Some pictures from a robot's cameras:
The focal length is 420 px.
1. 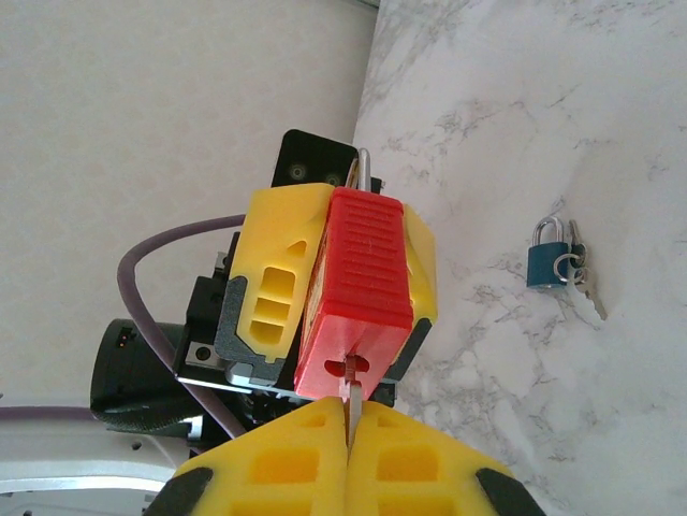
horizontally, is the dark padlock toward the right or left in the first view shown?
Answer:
right
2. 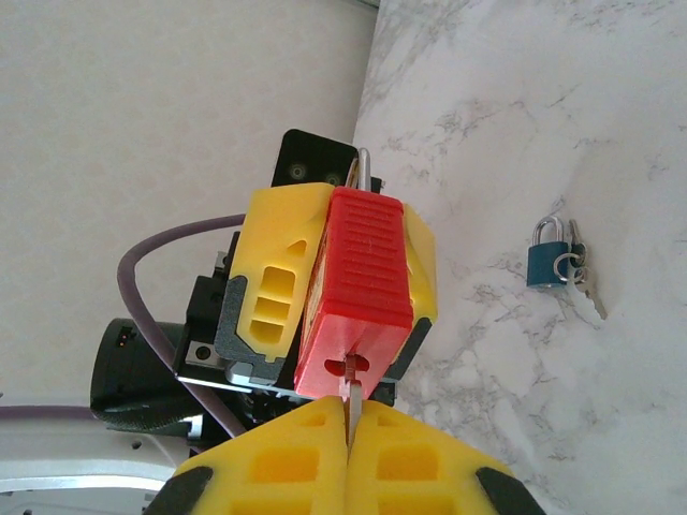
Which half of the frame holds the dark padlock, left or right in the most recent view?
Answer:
right
